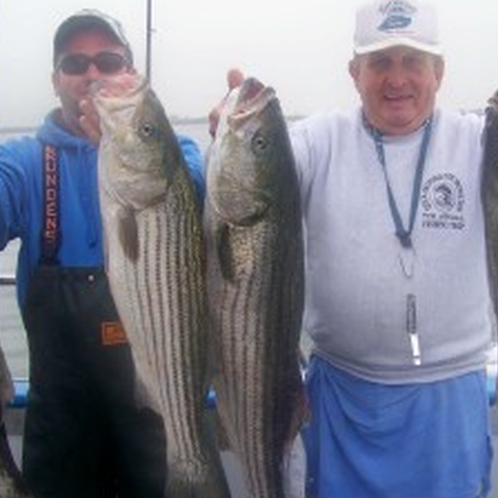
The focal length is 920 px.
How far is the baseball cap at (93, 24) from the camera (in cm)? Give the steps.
Edge pixels: (53, 45), (131, 46)
True size ≈ 16.5 cm
Apparent size = sqrt((131 - 53)^2 + (46 - 45)^2) = 78 px
Depth = focal length * true size / apparent size = 920 * 16.5 / 78 = 194.6 cm
